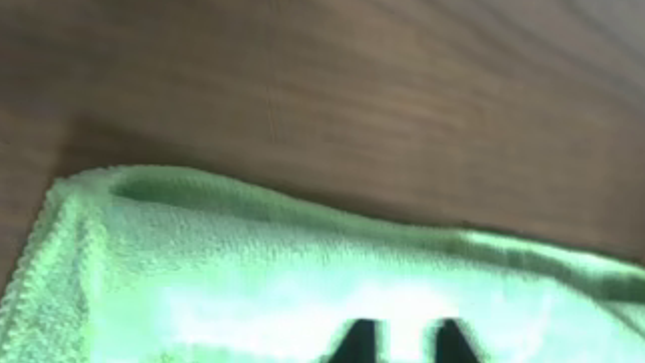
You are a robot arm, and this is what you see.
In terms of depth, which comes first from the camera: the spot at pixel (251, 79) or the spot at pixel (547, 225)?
The spot at pixel (251, 79).

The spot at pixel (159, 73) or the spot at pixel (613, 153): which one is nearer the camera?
The spot at pixel (159, 73).

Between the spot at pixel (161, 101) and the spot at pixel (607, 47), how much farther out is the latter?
Approximately 0.130 m.

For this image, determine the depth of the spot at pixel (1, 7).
Approximately 0.171 m.

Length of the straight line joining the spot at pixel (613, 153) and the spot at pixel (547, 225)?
Approximately 0.067 m.

